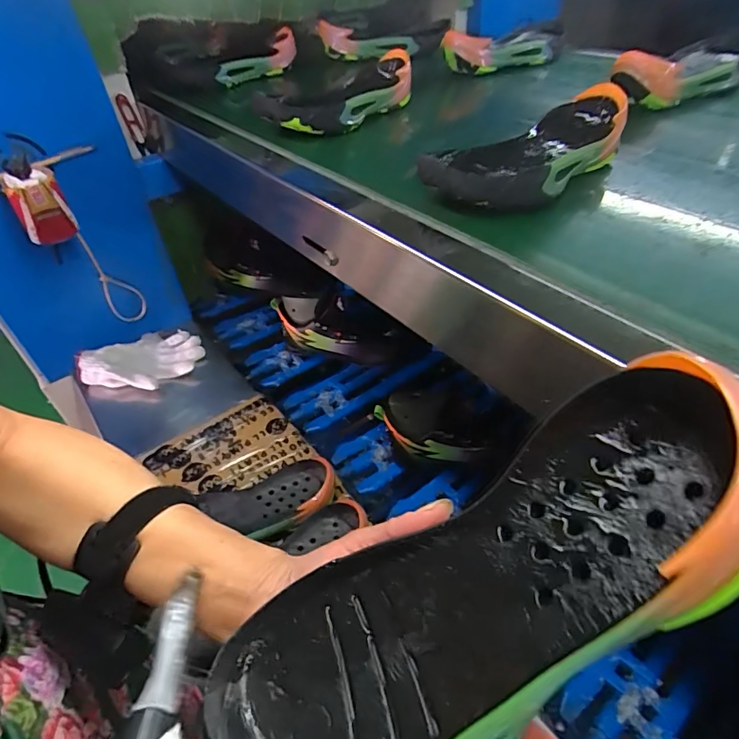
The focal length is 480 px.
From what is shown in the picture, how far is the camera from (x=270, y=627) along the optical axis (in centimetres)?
23.8

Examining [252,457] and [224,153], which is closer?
[224,153]

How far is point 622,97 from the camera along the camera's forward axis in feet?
1.54

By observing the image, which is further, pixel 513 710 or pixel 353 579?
pixel 353 579

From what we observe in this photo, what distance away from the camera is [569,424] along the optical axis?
20.7cm

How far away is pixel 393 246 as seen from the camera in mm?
390

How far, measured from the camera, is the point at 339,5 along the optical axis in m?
0.94

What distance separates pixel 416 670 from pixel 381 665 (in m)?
0.02

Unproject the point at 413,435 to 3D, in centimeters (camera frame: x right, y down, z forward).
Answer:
(6.1, 9.2, 67.6)

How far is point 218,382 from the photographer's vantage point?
33.26 inches

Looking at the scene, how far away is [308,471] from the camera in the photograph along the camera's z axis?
64.5cm

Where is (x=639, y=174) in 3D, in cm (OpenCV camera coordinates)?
(26.3, -18.9, 46.9)

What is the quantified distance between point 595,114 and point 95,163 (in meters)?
0.71

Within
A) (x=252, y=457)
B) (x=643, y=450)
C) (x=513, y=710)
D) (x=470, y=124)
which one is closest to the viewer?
(x=513, y=710)

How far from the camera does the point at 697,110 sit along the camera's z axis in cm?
59.8

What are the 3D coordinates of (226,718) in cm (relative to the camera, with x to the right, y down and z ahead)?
(-6.4, 15.6, 21.5)

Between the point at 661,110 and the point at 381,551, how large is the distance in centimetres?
65.3

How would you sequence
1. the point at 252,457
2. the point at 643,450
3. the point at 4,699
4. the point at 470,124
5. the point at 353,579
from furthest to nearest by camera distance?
the point at 470,124 → the point at 252,457 → the point at 4,699 → the point at 353,579 → the point at 643,450

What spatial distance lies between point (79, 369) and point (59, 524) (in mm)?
614

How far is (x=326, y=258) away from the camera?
18.93 inches

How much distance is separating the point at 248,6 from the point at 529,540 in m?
0.92

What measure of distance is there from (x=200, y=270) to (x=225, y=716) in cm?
91.1
